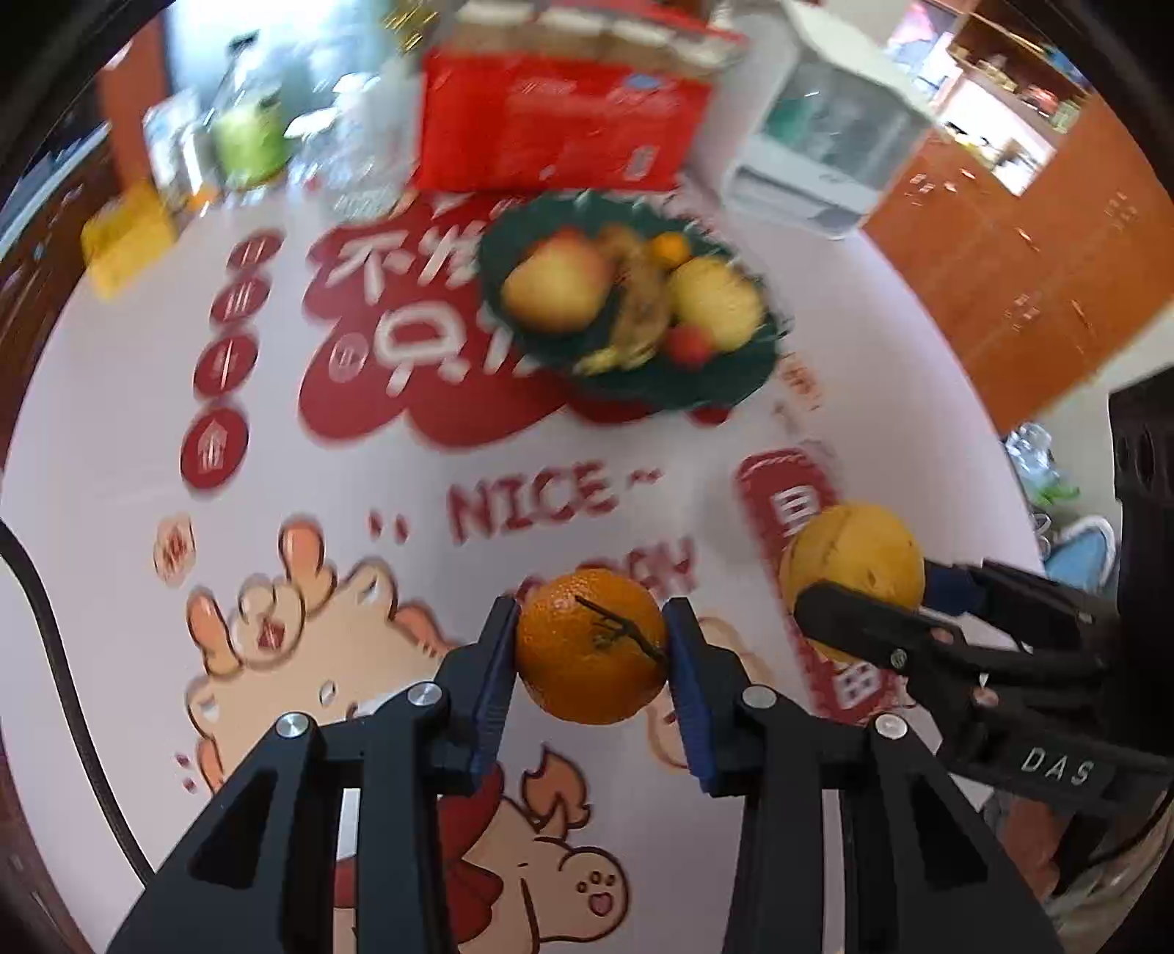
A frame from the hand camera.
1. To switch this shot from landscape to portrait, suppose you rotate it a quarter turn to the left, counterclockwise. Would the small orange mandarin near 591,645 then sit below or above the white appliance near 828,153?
Below.
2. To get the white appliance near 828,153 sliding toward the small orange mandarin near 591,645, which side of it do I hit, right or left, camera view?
Right.
